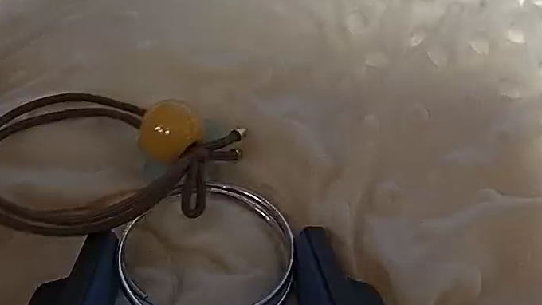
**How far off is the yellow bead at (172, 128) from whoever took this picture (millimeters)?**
about 130 millimeters

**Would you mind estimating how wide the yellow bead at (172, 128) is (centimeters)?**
about 1.7 centimeters

